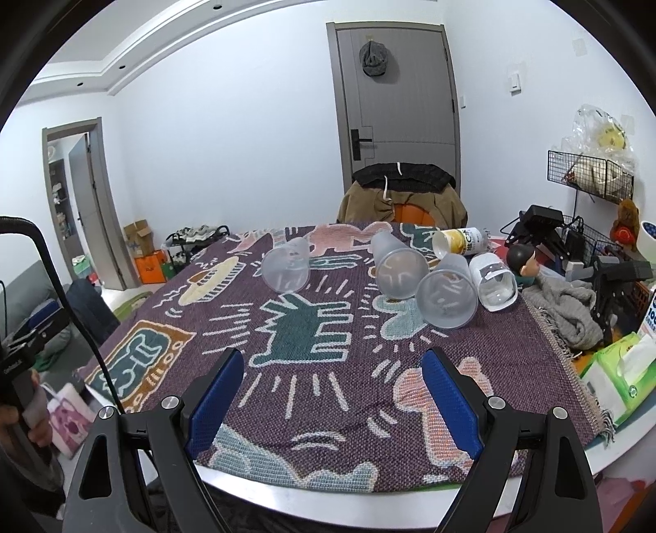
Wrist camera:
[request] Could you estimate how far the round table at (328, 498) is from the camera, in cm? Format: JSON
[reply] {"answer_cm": 15.9}
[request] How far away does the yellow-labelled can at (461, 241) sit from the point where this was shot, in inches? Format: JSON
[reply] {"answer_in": 19.1}
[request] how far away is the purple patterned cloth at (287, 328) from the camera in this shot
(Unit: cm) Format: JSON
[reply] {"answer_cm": 37.2}
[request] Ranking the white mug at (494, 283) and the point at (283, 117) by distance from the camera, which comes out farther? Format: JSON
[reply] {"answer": "point at (283, 117)"}
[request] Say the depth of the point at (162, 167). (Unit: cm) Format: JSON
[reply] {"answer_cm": 184.9}
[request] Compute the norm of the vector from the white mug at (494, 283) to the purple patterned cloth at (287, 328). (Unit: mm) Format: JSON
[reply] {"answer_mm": 340}
